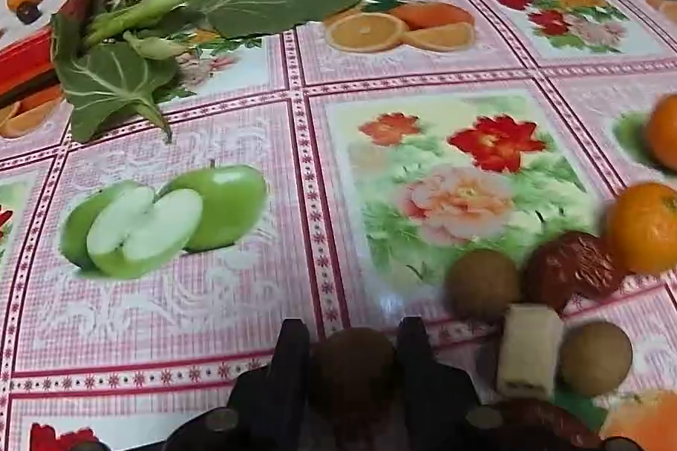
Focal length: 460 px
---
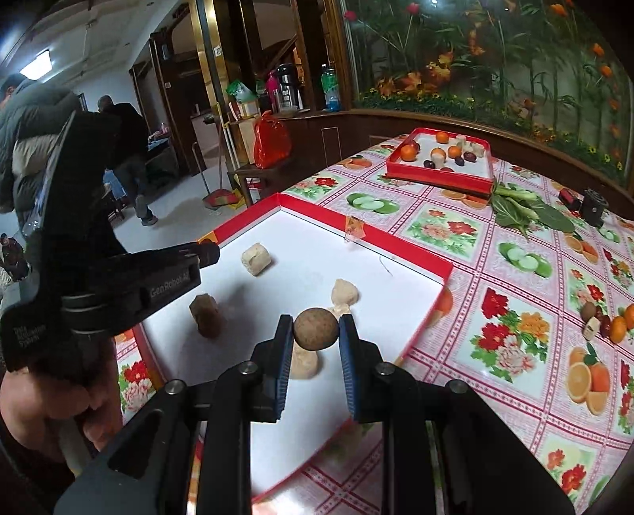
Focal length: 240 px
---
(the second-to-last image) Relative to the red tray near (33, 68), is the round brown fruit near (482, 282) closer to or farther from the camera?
Closer.

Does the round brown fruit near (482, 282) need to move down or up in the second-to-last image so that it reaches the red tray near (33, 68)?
Up.

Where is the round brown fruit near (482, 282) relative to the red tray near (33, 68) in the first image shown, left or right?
Right.

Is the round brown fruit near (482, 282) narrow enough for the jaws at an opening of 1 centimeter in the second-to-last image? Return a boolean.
False

